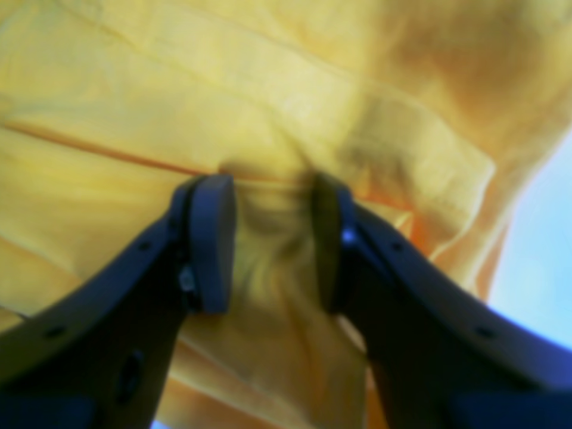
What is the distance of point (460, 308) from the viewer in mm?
62

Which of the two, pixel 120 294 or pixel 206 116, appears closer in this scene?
pixel 120 294

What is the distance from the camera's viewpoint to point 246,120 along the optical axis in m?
0.113

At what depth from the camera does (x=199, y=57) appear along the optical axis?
0.115 metres

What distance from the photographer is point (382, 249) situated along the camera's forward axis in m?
0.079

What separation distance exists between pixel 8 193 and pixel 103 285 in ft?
0.278

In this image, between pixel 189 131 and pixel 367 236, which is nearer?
pixel 367 236

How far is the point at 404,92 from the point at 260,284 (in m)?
0.081

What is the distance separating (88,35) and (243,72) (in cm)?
6.1

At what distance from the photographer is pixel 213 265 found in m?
0.085

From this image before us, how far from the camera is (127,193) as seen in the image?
0.385ft

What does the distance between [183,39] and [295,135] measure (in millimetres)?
53

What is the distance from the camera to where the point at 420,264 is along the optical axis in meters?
0.075

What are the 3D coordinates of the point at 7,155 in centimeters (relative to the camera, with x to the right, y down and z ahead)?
(-10.4, -2.2, 11.7)

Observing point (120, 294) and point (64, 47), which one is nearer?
point (120, 294)

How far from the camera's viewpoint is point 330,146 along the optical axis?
112mm

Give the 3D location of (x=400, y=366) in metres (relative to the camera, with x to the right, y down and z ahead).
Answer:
(0.025, 0.034, 0.074)

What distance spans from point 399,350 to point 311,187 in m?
0.058

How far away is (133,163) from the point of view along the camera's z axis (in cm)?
11.7

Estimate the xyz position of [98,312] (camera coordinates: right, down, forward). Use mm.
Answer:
(-35, 18, 59)

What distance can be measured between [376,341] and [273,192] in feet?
0.188
